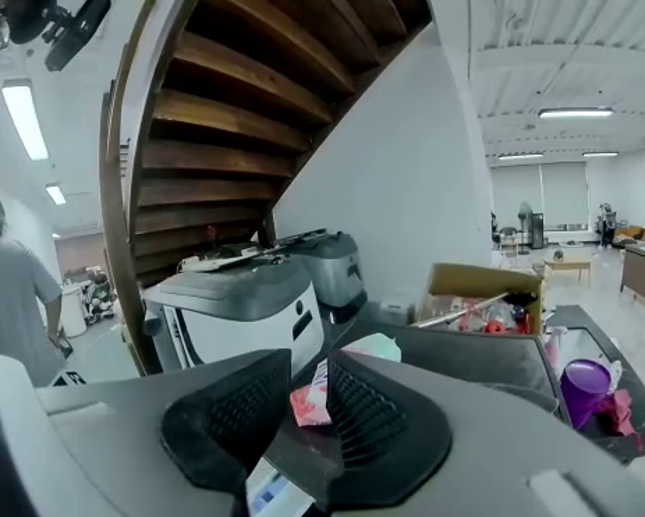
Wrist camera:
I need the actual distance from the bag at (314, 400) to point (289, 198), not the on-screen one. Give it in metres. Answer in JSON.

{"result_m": 1.74}

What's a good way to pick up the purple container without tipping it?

Grip its sides and lift it upright.

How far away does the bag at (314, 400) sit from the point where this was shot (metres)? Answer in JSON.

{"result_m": 0.29}

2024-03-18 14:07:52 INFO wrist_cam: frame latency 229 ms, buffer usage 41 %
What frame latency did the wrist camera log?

The logged frame latency was 229 ms.

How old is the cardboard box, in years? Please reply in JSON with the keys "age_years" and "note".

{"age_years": null, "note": "The photo doesn't show how old the box is."}

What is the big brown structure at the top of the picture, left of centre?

It is a wooden staircase seen from below.

